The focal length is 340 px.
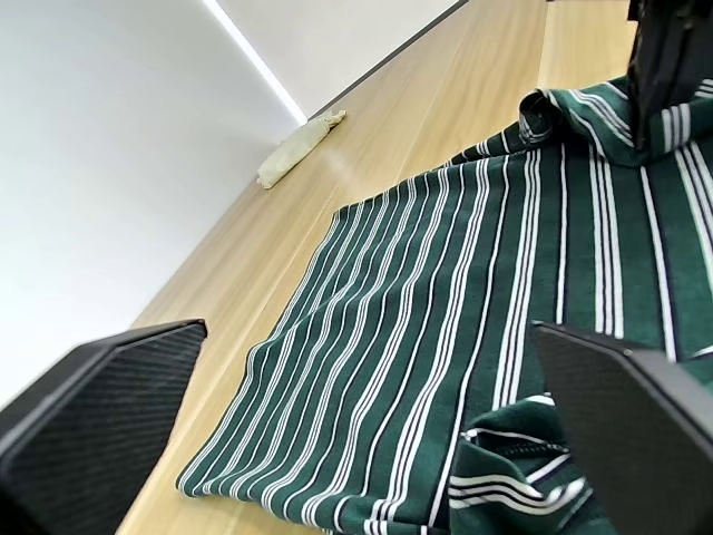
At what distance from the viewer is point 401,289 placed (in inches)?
9.35

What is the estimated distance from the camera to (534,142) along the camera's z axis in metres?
0.233

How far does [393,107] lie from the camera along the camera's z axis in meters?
0.519

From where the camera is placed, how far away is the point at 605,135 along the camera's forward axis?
186mm

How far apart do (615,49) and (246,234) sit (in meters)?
0.494

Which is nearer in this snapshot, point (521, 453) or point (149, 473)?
point (149, 473)

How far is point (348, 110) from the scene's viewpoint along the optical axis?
0.691 meters

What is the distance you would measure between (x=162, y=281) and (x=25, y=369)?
252 mm

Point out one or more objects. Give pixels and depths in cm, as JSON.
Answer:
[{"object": "small pale rag", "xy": [299, 144], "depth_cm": 67.7}]

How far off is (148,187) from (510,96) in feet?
2.242

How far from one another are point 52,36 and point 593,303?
0.905m

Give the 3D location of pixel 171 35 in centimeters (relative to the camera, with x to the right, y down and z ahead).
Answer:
(-41.6, -55.9, 73.3)

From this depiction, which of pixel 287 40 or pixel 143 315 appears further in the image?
pixel 287 40

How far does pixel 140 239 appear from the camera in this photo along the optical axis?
26.43 inches

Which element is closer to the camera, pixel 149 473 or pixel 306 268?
pixel 149 473

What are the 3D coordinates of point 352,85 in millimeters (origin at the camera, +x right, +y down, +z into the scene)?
(-23, -526, 862)

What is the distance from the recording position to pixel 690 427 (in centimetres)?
4.6

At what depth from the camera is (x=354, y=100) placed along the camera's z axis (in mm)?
713
